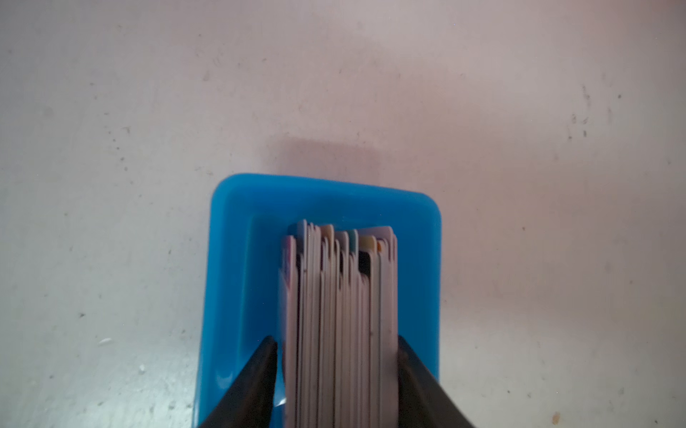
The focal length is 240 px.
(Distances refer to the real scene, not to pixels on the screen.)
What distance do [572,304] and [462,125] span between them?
0.145 meters

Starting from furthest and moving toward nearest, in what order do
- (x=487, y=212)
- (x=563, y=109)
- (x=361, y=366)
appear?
(x=563, y=109), (x=487, y=212), (x=361, y=366)

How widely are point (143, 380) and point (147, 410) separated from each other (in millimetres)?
13

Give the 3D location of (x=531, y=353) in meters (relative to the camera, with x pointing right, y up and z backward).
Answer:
(0.137, -0.089, -0.161)

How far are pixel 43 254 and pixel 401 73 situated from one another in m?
0.211

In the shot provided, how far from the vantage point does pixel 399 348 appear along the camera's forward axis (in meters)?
0.084

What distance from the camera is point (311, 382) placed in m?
0.086

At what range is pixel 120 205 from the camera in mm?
117

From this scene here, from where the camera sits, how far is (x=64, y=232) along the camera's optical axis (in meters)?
0.111

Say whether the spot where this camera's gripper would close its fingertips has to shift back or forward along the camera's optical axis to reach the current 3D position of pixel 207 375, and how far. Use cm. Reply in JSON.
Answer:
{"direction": "forward", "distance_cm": 1.9}

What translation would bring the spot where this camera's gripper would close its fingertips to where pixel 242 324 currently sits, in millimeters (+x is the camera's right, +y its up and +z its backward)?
(-44, -3, -30)

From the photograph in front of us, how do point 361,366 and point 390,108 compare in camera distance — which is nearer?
point 361,366

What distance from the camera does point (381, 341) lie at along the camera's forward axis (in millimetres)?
91

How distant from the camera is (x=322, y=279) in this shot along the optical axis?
9.1cm

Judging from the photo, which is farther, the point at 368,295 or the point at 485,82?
the point at 485,82

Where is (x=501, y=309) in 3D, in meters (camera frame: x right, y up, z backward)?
(0.114, -0.060, -0.159)

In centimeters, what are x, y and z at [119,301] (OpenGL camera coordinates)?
(-9.9, -3.9, -11.4)

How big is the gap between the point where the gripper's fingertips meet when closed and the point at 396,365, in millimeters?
27

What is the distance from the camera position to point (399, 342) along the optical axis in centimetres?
8.7

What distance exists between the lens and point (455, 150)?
162mm

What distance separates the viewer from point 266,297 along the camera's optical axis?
12.9cm

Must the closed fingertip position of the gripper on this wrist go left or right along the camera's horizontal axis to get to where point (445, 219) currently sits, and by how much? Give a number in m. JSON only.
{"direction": "right", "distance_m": 0.077}

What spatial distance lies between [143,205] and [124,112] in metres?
0.045

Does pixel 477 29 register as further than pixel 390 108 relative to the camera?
Yes

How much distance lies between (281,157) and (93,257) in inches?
3.91

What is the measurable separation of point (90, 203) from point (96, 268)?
0.029 meters

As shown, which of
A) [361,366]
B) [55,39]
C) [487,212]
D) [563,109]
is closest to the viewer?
[361,366]
